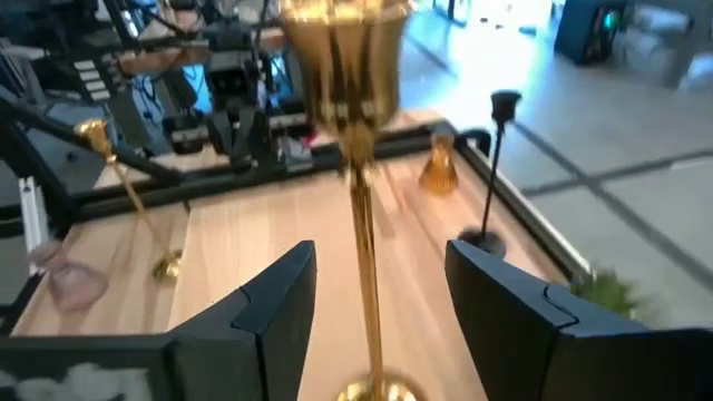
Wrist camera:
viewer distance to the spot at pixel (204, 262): 346 millimetres
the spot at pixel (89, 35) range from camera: 1520 millimetres
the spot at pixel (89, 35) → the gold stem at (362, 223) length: 1931 millimetres
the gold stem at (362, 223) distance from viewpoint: 118 millimetres
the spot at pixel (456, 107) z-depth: 2659 millimetres
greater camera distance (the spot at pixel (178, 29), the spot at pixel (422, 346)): the spot at pixel (178, 29)
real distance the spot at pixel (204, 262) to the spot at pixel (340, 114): 300 millimetres
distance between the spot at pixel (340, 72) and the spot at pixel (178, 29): 1757 millimetres
